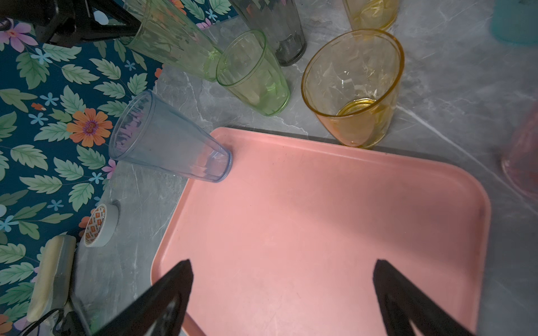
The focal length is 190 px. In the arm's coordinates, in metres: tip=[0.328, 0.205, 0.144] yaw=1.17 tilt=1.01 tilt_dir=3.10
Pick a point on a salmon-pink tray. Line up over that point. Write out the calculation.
Salmon-pink tray: at (282, 235)
Going straight down, the gripper lands at: (339, 264)
Offset right in the picture ~ -0.064 m
Offset up in the picture ~ 0.029 m
Picture right, in the arm's axes = (cos(yaw), sin(yaw)) = (cos(1.17), sin(1.17)) = (0.390, 0.921)
Picture up, in the arm's axes = (-sin(yaw), cos(yaw)) = (-0.921, 0.390)
Move = offset right * picture right + offset up * picture up = -0.064 * (0.390, 0.921) + 0.029 * (-0.921, 0.390) = (-0.052, -0.048) m
Goal = tip + move = (0.328, 0.205) + (-0.052, -0.048) = (0.276, 0.157) m
Length of the move = sqrt((-0.052)**2 + (-0.048)**2) = 0.071 m
Already lined up (within 0.02 m)? 0.071 >= 0.02, so no
